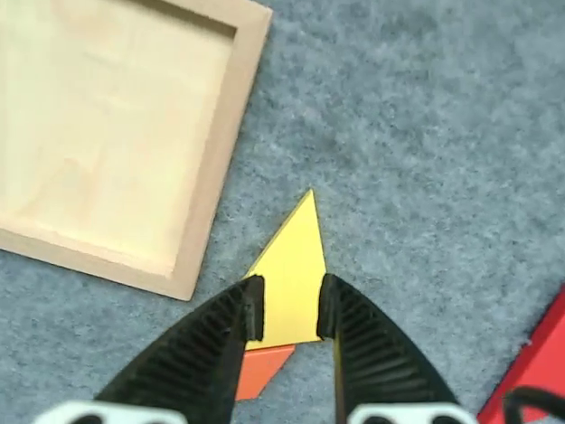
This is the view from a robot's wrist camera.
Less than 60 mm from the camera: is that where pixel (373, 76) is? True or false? False
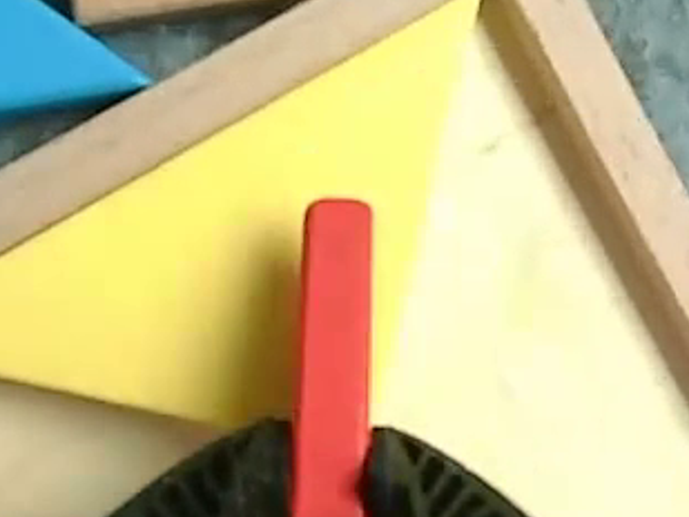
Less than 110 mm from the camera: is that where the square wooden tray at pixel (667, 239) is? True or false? False
